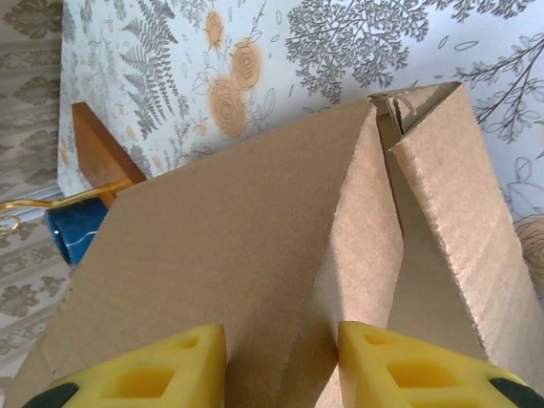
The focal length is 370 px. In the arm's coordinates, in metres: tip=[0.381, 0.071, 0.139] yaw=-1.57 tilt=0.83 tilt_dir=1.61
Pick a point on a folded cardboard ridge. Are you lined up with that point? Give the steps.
Folded cardboard ridge: pixel (350, 257)
Where the gripper would land if lowered straight down: (287, 336)
Gap right in the image ~ -0.002 m
Gap up in the image ~ 0.009 m
Image right, in the arm's axes = (cos(yaw), sin(yaw)) = (cos(-1.57), sin(-1.57)) = (0.001, -1.000)
Image up, in the arm's axes = (-sin(yaw), cos(yaw)) = (1.000, 0.001)
Move = gap right * image right + gap up * image up = -0.002 * (0.001, -1.000) + 0.009 * (1.000, 0.001) = (0.009, 0.002) m
Goal = tip + move = (0.381, 0.071) + (0.009, 0.002) = (0.390, 0.073) m
Distance to move = sqrt(0.009**2 + 0.002**2) = 0.009 m
Lined up (within 0.02 m)? 0.009 < 0.02, so yes
